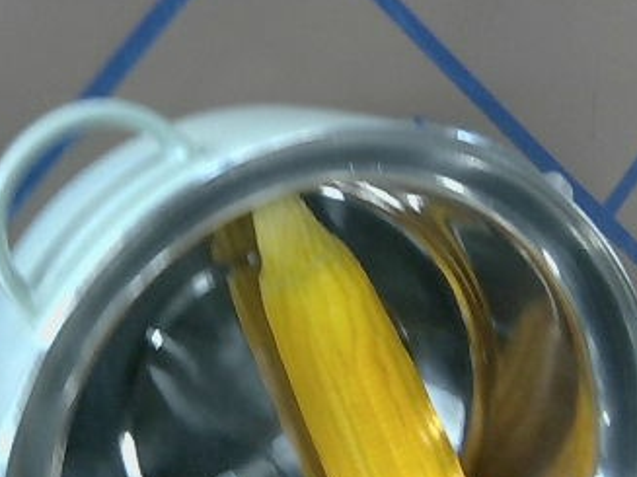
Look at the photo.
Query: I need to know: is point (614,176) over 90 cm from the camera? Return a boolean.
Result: false
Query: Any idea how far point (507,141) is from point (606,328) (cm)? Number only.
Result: 14.4
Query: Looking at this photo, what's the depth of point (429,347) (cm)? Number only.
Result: 38.7
